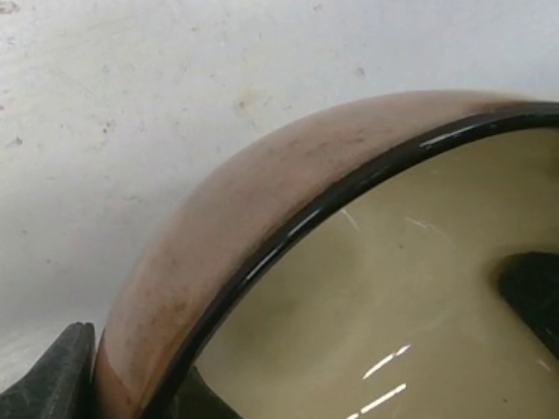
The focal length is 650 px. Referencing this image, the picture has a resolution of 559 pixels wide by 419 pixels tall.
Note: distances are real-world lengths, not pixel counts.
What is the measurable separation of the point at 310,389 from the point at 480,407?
0.141ft

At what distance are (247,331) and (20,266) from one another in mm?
109

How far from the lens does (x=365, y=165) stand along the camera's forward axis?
0.093 metres

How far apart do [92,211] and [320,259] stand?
0.108 meters

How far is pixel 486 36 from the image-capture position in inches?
12.40

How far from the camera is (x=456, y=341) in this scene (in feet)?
0.584

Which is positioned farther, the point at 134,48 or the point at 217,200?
the point at 134,48

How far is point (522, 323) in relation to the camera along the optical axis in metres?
0.174

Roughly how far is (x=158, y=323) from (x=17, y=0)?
0.172 m

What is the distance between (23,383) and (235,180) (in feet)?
0.157

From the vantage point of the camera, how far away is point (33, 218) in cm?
22.8

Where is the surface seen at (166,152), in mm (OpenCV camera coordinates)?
(-44, -22, 250)

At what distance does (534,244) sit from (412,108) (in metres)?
0.068

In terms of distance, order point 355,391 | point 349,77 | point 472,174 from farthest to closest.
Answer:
point 349,77 > point 355,391 > point 472,174

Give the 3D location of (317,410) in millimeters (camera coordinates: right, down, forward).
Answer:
(10, 54, 176)

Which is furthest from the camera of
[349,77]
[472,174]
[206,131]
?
[349,77]

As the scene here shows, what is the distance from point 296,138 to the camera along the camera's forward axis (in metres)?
0.112

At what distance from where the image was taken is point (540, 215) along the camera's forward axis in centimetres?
15.4

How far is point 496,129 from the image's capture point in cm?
10.3

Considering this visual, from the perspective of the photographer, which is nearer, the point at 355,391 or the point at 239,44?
the point at 355,391

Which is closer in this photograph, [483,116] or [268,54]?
[483,116]

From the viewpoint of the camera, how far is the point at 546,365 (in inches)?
6.82

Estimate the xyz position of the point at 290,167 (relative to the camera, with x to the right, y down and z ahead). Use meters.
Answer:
(0.001, -0.006, 0.101)
